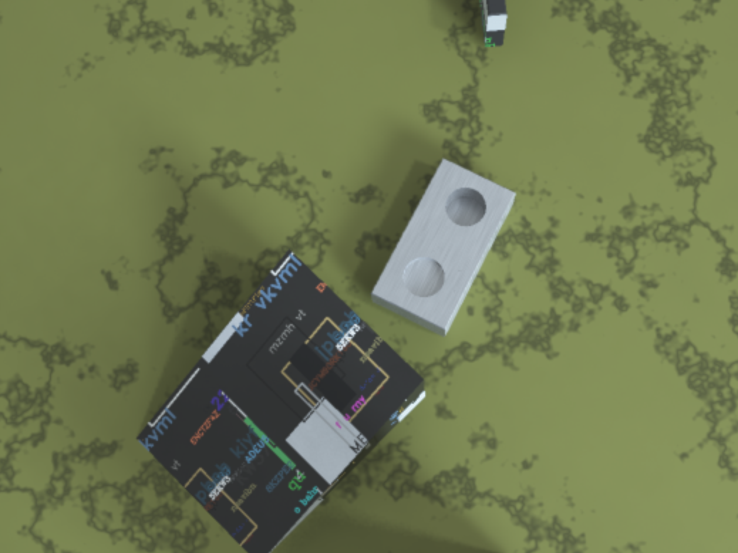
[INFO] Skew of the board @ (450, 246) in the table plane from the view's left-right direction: 62°
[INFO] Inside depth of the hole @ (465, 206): 14 mm
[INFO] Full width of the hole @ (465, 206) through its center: 19 mm
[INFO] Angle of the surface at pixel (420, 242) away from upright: 90°
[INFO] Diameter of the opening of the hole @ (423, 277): 19 mm
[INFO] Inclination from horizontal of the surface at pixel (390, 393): 25°
